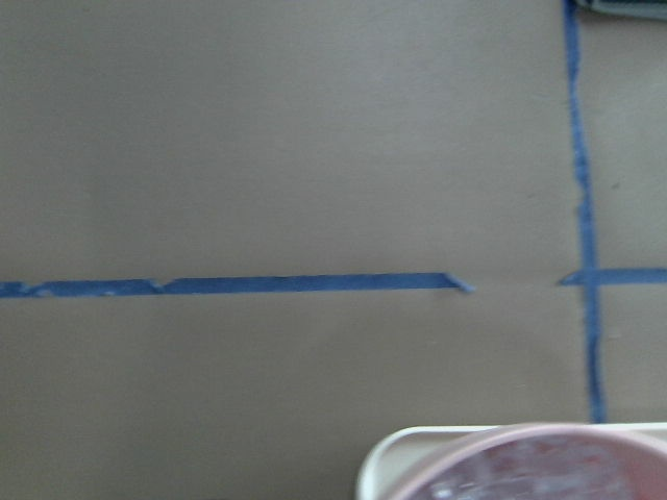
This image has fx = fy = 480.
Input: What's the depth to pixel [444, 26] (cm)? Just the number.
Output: 32.8
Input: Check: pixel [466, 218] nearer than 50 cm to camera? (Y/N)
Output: Y
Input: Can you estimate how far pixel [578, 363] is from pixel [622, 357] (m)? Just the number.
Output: 0.027
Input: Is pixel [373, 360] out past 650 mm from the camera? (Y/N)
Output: N
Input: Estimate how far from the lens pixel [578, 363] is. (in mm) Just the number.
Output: 294
